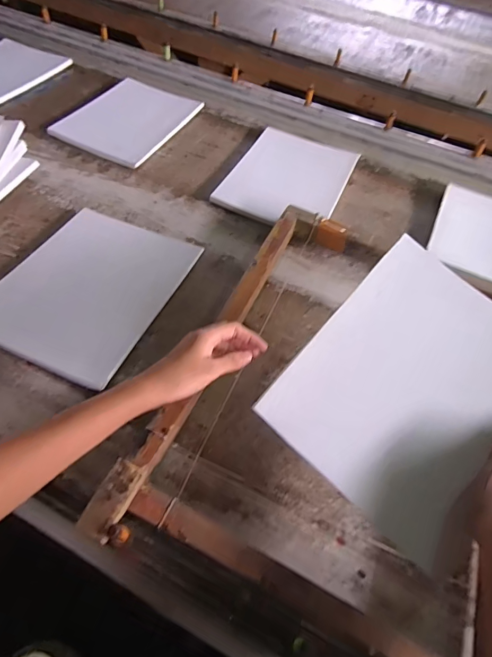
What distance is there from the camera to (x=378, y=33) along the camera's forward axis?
4.417 feet

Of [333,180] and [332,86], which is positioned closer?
[333,180]

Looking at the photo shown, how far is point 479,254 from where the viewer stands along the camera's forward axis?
0.716 m

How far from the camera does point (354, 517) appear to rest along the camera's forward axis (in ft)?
1.616

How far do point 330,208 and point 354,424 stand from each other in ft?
1.484

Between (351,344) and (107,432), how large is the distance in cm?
26.2

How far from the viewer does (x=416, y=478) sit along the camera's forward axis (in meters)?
0.430

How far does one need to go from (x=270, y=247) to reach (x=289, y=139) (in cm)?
34.9

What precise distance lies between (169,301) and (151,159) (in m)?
0.363

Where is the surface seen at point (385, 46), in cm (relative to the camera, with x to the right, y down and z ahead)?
(47.7, -96.5, 129.8)

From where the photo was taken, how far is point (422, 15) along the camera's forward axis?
147.6 cm

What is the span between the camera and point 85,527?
40.8 centimetres

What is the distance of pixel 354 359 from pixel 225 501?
0.704 ft

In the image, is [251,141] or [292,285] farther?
[251,141]

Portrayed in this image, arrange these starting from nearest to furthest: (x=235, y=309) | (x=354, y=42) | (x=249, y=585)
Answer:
(x=249, y=585), (x=235, y=309), (x=354, y=42)

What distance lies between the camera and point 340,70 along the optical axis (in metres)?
1.153

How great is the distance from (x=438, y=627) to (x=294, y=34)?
1.562m

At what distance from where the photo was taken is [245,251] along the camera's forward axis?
2.241ft

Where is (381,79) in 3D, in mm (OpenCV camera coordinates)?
(409, -747, 1152)

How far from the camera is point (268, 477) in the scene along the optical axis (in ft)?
1.659

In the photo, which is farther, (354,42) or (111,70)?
(354,42)

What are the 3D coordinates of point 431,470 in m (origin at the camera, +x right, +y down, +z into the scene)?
(0.183, 0.137, 0.430)

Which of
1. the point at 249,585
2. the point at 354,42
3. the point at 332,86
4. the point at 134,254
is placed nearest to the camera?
the point at 249,585
